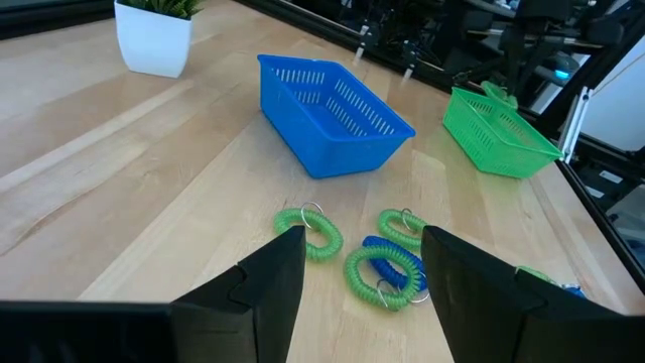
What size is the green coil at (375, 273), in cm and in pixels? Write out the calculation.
True size ≈ 6.1 cm
Endpoints: (345, 262), (418, 289)
Apparent size = √((418 - 345)² + (289 - 262)²) = 78 px
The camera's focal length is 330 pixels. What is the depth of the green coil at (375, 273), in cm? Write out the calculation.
Distance = focal length · true size / apparent size = 330 · 6.1 / 78 = 25.8 cm
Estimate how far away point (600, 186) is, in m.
0.728
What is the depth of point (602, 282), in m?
0.358
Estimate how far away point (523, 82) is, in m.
0.480
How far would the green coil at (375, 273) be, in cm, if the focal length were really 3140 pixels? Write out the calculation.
Distance = focal length · true size / apparent size = 3140 · 6.1 / 78 = 245.6 cm
